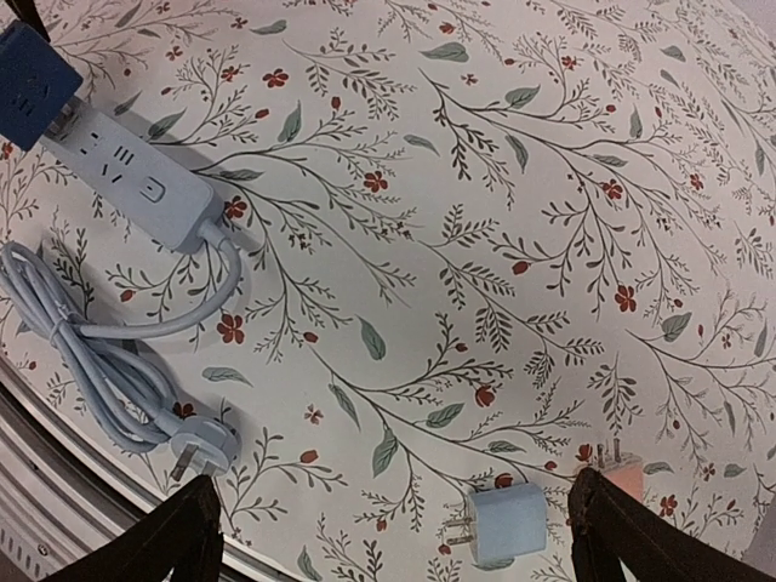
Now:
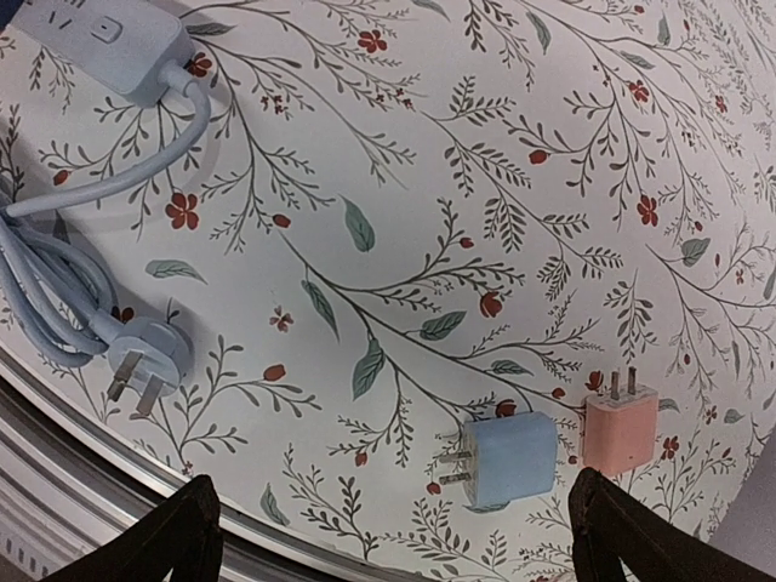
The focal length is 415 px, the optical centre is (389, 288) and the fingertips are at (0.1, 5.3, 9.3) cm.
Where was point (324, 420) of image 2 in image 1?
[350, 494]
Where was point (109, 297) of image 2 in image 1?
[171, 398]
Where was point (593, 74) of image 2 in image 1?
[568, 183]
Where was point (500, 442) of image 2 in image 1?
[497, 509]
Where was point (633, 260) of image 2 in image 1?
[613, 344]
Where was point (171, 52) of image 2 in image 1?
[207, 213]
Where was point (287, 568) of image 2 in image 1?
out of view
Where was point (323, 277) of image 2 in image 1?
[345, 381]
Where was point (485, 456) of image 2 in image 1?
[484, 521]
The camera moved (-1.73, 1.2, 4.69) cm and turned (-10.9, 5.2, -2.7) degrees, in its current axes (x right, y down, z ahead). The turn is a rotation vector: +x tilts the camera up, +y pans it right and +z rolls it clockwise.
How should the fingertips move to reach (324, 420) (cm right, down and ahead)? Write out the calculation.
Match in image 1: (350, 494)
Lens distortion: too large to triangulate
Depth ≈ 19.1 cm
Right of the camera ≈ -3.1 cm
Down from the camera ≈ 6.3 cm
Offset = (right, down, depth) - fingertips = (-3.1, 6.3, 19.1) - (0.1, 5.3, 9.3) = (-3.2, 1.0, 9.8) cm
Between the fingers? no
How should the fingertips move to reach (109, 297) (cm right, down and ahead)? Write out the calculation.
Match in image 1: (171, 398)
Lens distortion: too large to triangulate
Depth ≈ 16.7 cm
Right of the camera ≈ -13.4 cm
Down from the camera ≈ 0.4 cm
Offset = (right, down, depth) - fingertips = (-13.4, 0.4, 16.7) - (0.1, 5.3, 9.3) = (-13.5, -4.9, 7.4) cm
Between the fingers? no
